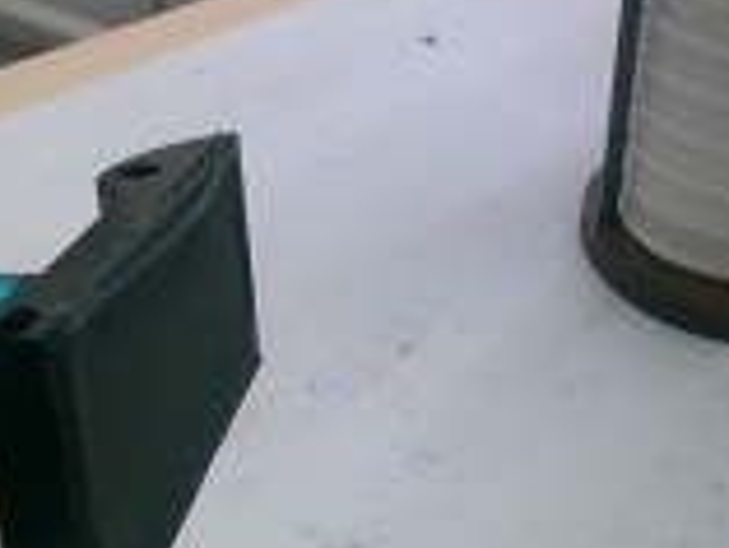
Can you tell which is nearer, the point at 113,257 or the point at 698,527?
the point at 113,257

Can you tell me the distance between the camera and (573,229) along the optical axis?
0.344 m

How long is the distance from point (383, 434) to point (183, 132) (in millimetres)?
179

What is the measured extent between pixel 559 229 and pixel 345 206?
7.5 cm

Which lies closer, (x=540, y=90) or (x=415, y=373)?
(x=415, y=373)

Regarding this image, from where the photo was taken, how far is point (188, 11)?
51.6 centimetres

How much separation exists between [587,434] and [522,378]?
0.088 ft

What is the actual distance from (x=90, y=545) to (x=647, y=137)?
25.0 centimetres

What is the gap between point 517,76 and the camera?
0.435 meters

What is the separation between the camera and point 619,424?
0.273 m

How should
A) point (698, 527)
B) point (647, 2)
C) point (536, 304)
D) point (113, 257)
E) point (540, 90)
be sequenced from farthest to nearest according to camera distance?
point (540, 90), point (536, 304), point (647, 2), point (698, 527), point (113, 257)

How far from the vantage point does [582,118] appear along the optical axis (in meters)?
0.404

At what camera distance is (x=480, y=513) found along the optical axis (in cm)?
25.3

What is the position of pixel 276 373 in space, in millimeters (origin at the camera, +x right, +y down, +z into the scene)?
(-23, 28, 295)

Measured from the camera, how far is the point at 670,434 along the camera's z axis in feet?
0.881

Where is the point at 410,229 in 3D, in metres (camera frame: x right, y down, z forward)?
(0.017, -0.015, 0.348)

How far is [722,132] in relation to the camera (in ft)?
0.894

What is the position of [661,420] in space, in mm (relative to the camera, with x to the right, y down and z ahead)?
(82, 40, 273)

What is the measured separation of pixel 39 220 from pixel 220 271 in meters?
0.279

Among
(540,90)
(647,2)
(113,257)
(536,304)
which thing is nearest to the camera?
(113,257)

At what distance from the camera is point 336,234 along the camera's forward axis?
13.68 inches

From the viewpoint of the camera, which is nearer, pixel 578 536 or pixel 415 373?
pixel 578 536

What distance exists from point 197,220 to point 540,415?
7.89 inches
